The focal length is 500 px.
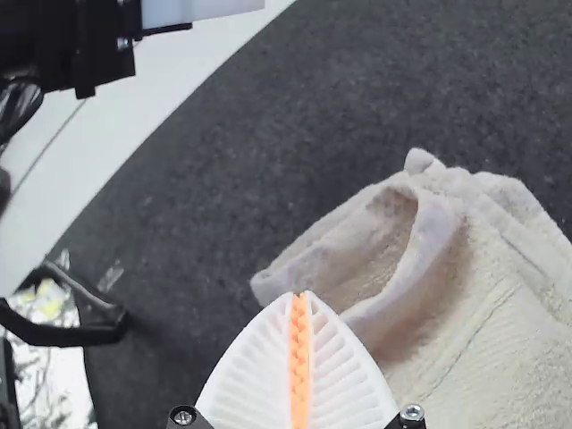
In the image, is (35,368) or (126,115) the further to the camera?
(126,115)

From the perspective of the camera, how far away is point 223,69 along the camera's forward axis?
403mm

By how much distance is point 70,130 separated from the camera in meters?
0.570

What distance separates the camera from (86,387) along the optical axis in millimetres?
317

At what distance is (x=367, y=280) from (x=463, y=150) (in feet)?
0.333

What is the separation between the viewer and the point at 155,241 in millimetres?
347

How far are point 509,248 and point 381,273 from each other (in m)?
0.053

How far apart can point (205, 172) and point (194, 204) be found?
26 mm

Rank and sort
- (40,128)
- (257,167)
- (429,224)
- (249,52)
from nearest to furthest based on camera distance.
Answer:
(429,224) → (257,167) → (249,52) → (40,128)

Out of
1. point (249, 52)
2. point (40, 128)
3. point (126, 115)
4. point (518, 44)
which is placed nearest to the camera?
point (518, 44)

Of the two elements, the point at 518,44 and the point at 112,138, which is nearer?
the point at 518,44

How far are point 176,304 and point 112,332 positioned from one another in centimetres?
4.8

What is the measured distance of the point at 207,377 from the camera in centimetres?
26.7

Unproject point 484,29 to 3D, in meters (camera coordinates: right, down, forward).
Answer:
(0.122, -0.125, 0.267)

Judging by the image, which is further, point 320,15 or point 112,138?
point 112,138

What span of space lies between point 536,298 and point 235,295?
6.81 inches

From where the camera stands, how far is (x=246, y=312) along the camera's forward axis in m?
0.273

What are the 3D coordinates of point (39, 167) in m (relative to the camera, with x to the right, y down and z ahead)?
(-0.342, -0.078, 0.581)

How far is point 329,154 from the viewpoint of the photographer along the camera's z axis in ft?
0.958

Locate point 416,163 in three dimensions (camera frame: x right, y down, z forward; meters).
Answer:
(0.055, -0.028, 0.213)

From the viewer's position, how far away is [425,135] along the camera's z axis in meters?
0.260

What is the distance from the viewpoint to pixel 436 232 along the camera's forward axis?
0.169 m

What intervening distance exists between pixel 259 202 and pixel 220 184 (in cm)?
4.3
